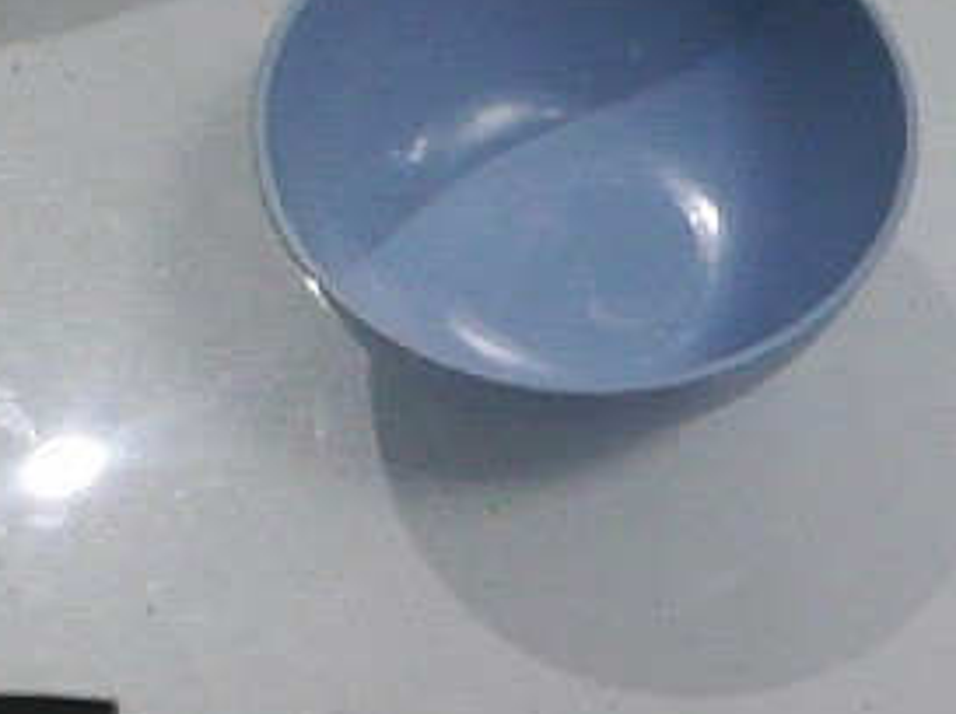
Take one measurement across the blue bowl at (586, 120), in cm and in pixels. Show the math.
True size ≈ 13.2 cm
Edge pixels: (257, 133), (912, 133)
Apparent size = 912 − 257 = 655 px
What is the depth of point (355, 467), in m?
0.372
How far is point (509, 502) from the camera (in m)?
0.368
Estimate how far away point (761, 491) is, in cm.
36.9
